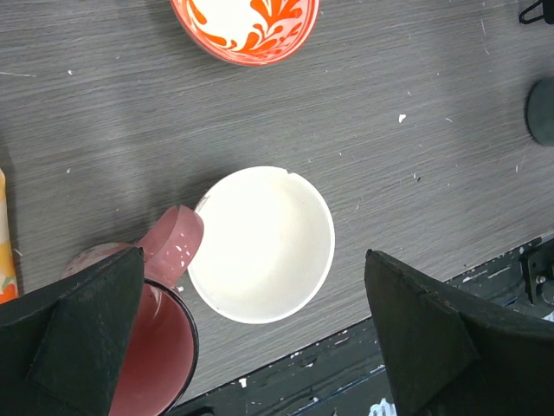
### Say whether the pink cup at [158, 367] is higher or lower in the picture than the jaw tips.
lower

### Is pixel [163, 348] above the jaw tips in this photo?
no

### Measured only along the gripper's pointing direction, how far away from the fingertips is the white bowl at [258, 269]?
83 mm

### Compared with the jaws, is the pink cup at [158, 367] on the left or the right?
left

